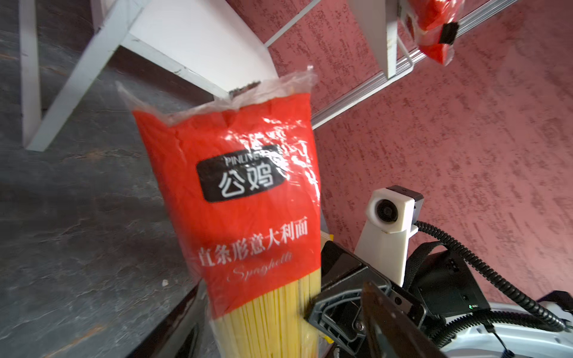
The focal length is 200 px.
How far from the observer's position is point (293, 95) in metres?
0.101

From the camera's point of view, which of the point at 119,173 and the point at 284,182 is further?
the point at 119,173

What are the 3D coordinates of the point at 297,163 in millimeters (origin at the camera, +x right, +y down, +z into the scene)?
(7, -7, 108)

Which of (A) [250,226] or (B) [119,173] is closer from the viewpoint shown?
(A) [250,226]

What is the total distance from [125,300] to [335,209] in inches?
29.78

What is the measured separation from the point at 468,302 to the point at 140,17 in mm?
370

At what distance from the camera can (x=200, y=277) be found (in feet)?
0.341

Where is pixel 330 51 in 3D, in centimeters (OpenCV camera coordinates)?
(15.1, -38.8, 65.9)

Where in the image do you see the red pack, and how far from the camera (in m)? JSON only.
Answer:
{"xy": [248, 198], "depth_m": 0.101}

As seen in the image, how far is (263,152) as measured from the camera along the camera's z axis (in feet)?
0.324

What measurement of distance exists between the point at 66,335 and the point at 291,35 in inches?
26.78

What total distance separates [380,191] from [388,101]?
2.525 ft

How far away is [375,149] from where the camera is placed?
81.3 cm

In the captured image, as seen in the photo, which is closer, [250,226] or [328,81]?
[250,226]

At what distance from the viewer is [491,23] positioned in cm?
68.3

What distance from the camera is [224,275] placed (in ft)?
0.351

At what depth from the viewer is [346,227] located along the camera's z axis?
2.702 feet

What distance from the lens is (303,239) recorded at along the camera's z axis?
0.122m
